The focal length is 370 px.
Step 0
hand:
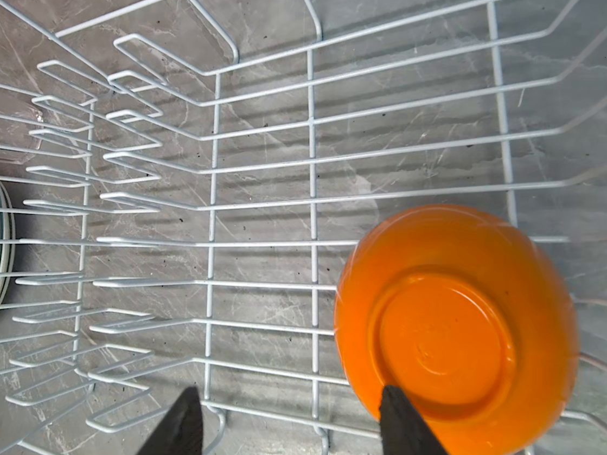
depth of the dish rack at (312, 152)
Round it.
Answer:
27 centimetres from the camera.
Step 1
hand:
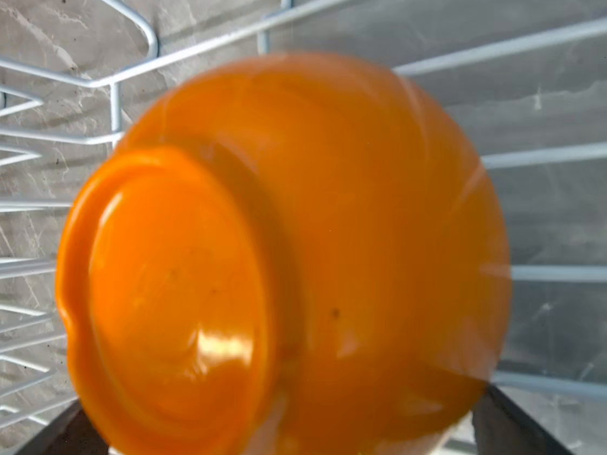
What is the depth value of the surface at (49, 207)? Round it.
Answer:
Approximately 22 centimetres.
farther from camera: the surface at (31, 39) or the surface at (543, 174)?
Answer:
The surface at (31, 39), I'd say.
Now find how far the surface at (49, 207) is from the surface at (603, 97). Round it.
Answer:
About 27 centimetres.
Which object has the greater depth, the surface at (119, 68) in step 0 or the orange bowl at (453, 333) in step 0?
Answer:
Looks like the surface at (119, 68) in step 0.
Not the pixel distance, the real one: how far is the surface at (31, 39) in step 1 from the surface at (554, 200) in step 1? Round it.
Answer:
That's roughly 29 centimetres.
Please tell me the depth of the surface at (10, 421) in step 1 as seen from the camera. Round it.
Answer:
25 centimetres from the camera.
